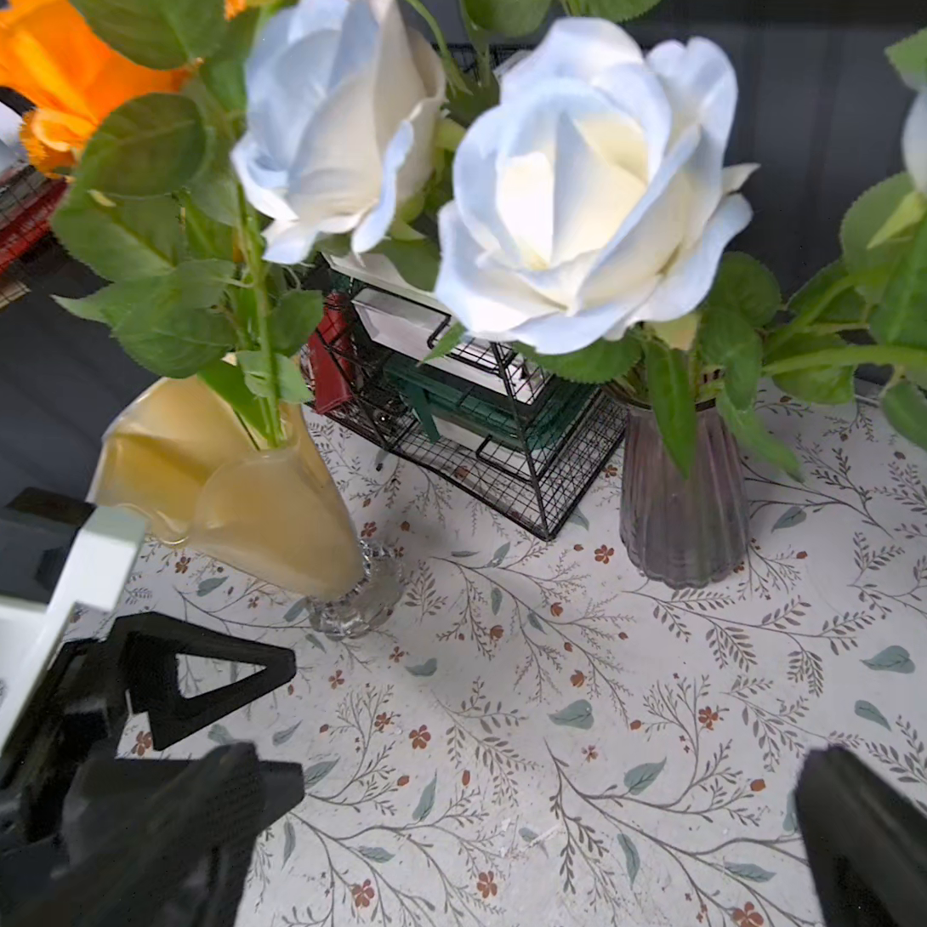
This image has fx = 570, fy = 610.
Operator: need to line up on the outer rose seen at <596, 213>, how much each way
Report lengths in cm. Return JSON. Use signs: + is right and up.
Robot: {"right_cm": 1.4, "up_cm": 7.3}
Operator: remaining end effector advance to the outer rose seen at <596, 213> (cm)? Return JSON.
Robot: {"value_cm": 8.9}
